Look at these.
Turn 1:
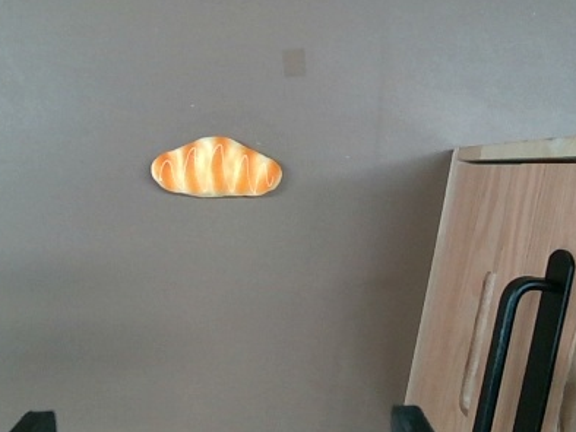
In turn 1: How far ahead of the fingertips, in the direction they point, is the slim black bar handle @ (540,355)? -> 0.189m
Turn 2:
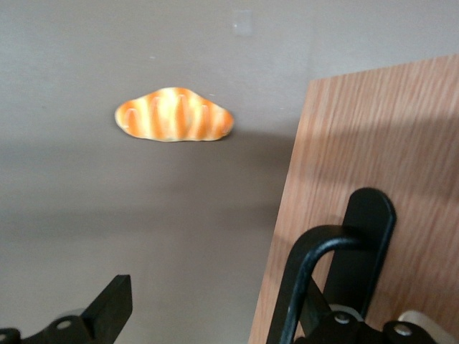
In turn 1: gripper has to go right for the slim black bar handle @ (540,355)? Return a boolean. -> true
